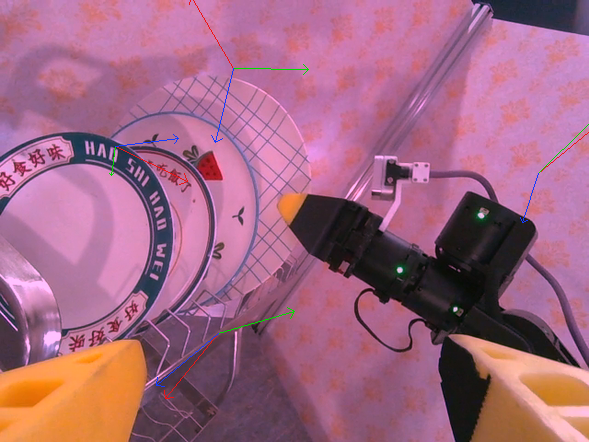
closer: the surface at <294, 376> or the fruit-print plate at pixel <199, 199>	The fruit-print plate at pixel <199, 199>
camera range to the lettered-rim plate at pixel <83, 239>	284 mm
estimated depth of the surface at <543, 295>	597 mm
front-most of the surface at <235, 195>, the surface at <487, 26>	The surface at <235, 195>
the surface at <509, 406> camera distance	63 mm
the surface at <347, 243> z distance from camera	326 mm
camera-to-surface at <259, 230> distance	384 mm
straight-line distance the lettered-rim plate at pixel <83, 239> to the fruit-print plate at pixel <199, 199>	100 mm
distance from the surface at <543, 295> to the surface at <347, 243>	471 mm
